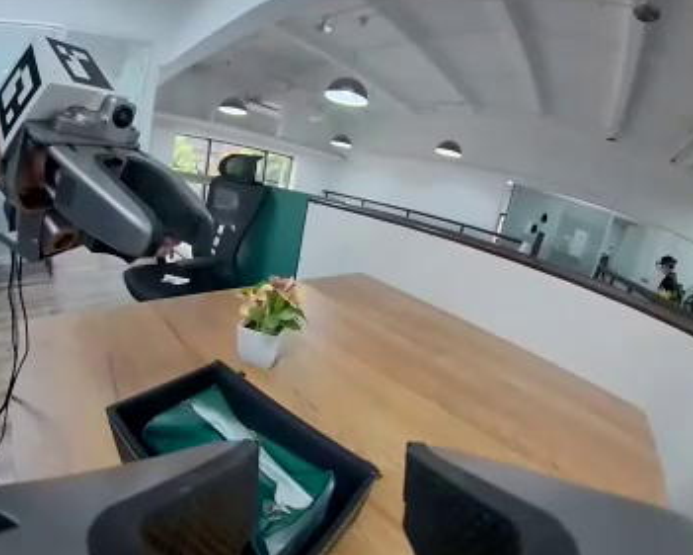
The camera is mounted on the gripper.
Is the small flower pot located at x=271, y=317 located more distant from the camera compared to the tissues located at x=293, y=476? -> yes
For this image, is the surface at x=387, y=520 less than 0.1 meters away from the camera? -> no
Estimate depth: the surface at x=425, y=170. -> 603 centimeters
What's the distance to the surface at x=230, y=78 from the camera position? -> 487 centimeters
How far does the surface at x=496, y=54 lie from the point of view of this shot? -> 347 centimeters
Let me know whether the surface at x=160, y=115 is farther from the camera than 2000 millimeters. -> yes
